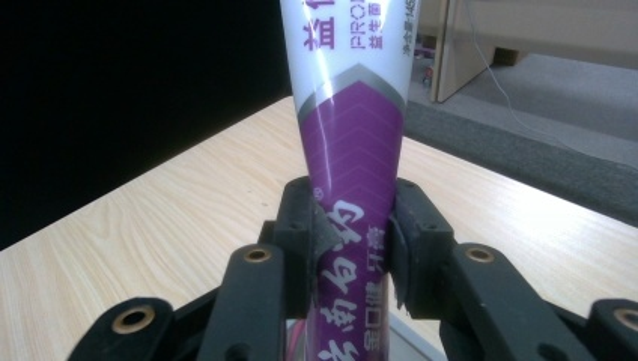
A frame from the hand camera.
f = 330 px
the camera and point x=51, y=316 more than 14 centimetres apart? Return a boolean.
True

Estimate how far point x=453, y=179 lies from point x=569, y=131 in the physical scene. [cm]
140.5 centimetres

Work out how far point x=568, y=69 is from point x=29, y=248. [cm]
233.8 centimetres

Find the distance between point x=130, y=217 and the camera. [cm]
39.3 centimetres

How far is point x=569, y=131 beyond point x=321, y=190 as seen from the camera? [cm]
132.2 centimetres

